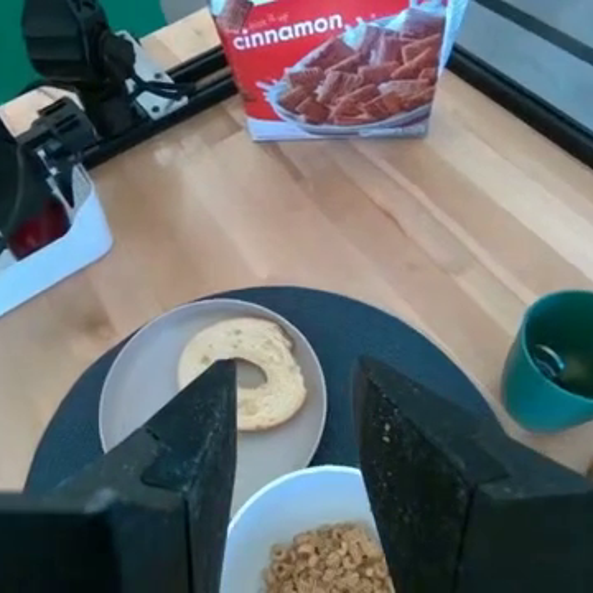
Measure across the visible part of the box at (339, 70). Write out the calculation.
Physical size ≈ 20.0 cm
Edges: (233, 70), (442, 70)
Size in the image = 442 − 233 = 209 px
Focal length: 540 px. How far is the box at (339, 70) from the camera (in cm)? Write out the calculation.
Depth = focal length × physical size ÷ size in the image = 540 × 20.0 ÷ 209 = 51.7 cm
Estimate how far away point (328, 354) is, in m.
0.463
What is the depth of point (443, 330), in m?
0.463
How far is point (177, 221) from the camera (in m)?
0.572
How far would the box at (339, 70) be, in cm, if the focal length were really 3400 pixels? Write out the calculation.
Depth = focal length × physical size ÷ size in the image = 3400 × 20.0 ÷ 209 = 325.4 cm
